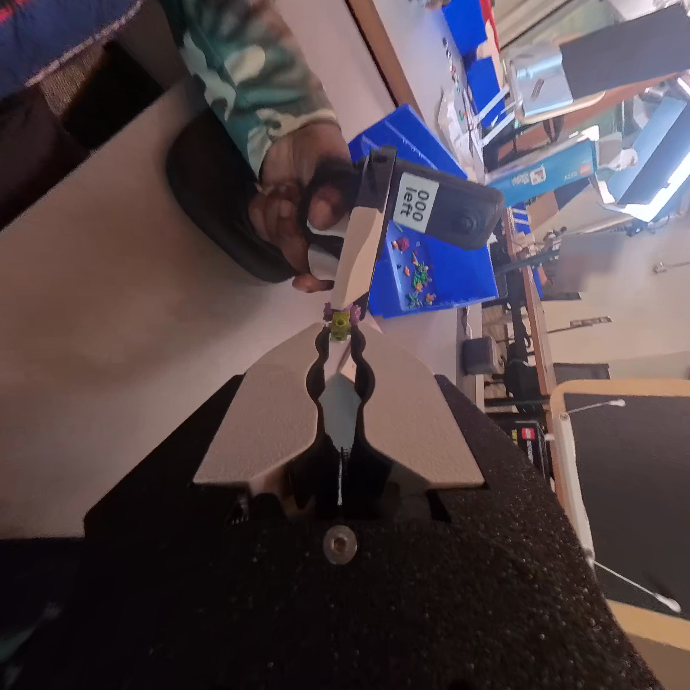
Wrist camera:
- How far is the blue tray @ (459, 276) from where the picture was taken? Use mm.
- 543 millimetres.
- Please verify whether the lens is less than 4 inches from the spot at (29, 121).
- No.
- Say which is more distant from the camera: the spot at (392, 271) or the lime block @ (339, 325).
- The spot at (392, 271).
